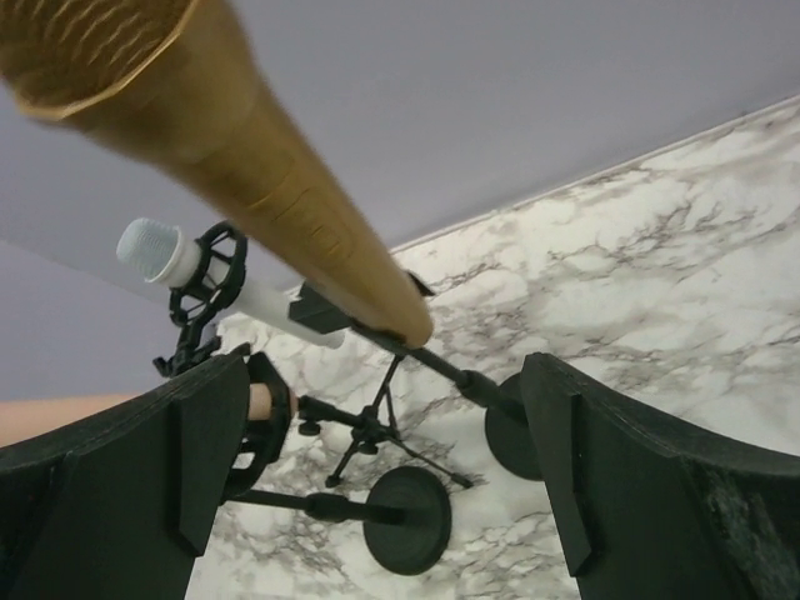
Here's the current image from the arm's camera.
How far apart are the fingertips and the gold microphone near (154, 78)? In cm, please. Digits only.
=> 9.4
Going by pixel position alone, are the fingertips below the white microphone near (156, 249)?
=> yes
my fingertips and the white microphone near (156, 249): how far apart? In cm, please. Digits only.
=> 29.7
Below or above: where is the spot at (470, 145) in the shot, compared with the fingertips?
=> above
